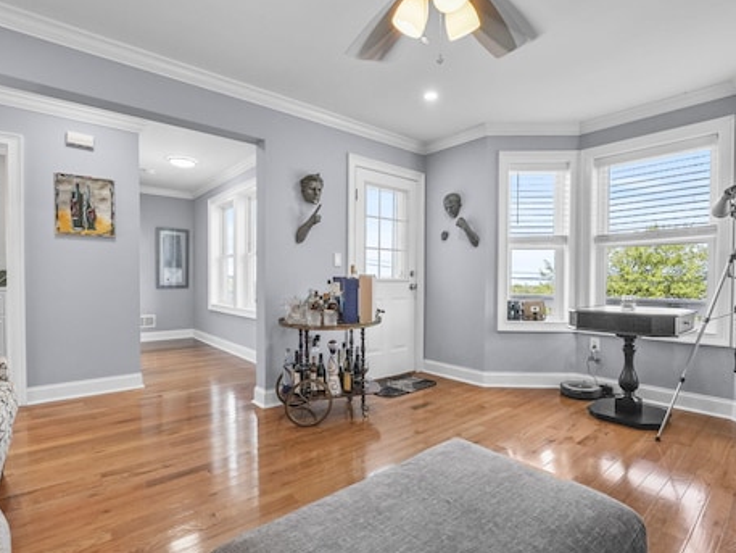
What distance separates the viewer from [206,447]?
8.36 feet

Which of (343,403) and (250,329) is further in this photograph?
(250,329)

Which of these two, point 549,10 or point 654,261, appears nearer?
point 549,10

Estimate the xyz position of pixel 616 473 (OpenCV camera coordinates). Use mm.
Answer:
(1353, 1070, 2174)

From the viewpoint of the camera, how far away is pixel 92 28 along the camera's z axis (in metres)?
2.48

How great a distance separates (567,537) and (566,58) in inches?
113

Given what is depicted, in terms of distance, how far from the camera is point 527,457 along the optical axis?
238cm

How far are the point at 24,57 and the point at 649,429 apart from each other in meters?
4.53

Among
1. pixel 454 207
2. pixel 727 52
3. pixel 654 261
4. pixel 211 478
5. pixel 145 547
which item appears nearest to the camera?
pixel 145 547

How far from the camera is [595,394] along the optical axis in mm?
3485

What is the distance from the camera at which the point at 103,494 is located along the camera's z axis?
78.7 inches

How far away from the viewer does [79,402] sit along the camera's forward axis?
3390 millimetres

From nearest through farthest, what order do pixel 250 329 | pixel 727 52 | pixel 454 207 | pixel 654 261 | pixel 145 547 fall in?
pixel 145 547, pixel 727 52, pixel 654 261, pixel 454 207, pixel 250 329

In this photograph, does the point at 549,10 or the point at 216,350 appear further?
the point at 216,350

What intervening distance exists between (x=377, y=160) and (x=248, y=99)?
1.38 meters

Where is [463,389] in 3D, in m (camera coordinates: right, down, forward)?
(0.91, 1.07, 3.83)

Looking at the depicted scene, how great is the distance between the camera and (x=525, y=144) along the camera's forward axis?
395 centimetres

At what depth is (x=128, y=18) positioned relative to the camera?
2.39 metres

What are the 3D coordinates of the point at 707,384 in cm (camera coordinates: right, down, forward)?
(265, 84, 311)

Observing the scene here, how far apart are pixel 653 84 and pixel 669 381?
2335 mm

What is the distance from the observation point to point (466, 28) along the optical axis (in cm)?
170

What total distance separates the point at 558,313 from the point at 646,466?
1829mm

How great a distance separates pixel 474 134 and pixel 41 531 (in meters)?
4.19
